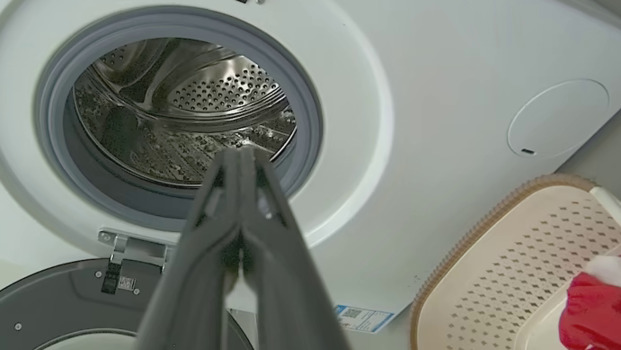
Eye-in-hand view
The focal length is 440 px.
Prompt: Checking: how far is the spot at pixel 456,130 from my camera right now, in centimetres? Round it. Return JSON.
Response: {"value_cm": 54}

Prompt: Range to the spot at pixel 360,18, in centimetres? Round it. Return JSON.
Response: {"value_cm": 43}

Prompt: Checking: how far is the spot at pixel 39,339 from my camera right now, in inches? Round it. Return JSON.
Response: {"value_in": 21}

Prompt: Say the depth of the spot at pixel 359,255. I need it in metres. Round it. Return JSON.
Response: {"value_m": 0.69}

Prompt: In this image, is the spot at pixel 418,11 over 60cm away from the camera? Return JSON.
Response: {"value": false}

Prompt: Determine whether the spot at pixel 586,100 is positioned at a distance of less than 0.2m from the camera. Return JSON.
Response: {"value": false}

